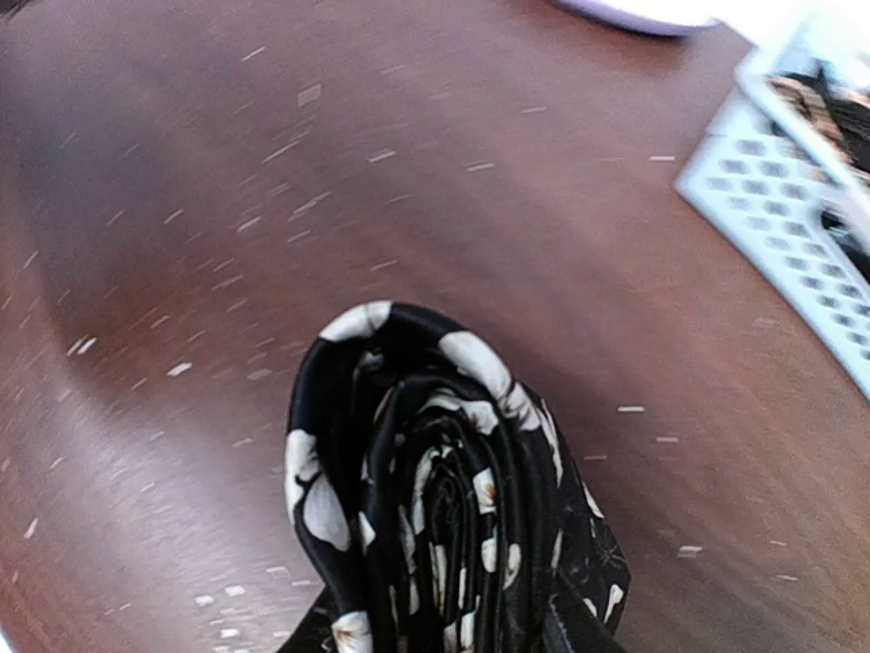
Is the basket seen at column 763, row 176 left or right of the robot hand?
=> Right, I think.
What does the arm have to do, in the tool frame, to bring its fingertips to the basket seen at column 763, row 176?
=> Move 0.150 m to the right, 0.082 m up and 0.125 m forward.
